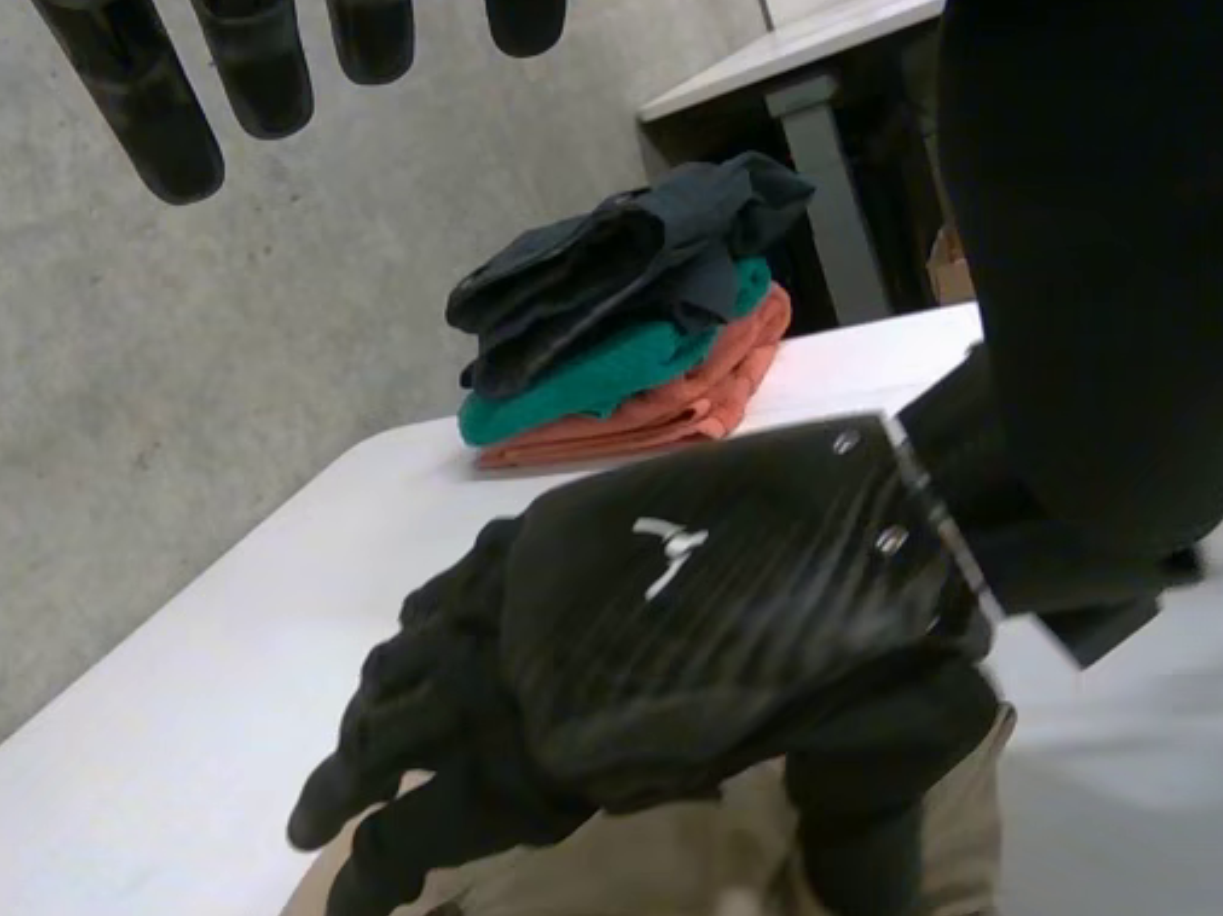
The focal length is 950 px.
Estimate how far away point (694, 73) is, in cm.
204.4
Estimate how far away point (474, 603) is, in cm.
23.2
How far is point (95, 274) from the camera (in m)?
0.753
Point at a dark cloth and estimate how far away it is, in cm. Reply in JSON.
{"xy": [653, 257], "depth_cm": 57.2}
